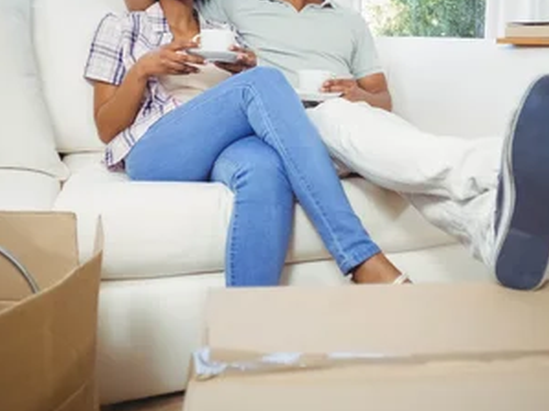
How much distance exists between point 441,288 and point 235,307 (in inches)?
8.0

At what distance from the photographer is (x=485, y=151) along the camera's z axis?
883mm

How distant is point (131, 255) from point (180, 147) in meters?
0.24

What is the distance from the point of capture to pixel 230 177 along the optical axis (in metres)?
1.06

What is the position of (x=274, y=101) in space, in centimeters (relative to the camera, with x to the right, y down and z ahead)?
(0, -19, 106)

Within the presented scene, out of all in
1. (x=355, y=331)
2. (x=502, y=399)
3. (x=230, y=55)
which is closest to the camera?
(x=502, y=399)

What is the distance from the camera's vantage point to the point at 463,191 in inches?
34.2

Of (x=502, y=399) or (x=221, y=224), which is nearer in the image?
(x=502, y=399)

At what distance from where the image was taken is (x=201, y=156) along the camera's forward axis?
1137mm

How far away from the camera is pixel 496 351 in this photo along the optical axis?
0.46m

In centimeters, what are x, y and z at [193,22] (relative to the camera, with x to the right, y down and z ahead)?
(-20, -46, 145)

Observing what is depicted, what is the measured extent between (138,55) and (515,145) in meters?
0.92

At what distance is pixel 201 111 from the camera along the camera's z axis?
1123 mm

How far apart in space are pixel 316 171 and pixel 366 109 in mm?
189

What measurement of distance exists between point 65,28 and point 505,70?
1075 mm

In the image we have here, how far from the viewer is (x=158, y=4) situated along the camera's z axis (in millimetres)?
1407

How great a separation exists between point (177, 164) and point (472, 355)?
79 centimetres

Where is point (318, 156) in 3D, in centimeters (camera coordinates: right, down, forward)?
(8, -9, 102)

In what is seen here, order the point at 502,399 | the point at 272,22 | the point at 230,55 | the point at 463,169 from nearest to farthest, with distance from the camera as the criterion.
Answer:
the point at 502,399
the point at 463,169
the point at 230,55
the point at 272,22

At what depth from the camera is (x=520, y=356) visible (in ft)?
1.50

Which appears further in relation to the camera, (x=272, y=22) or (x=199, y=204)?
(x=272, y=22)

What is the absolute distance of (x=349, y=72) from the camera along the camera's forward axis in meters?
1.53

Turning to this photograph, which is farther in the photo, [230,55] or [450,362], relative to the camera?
[230,55]
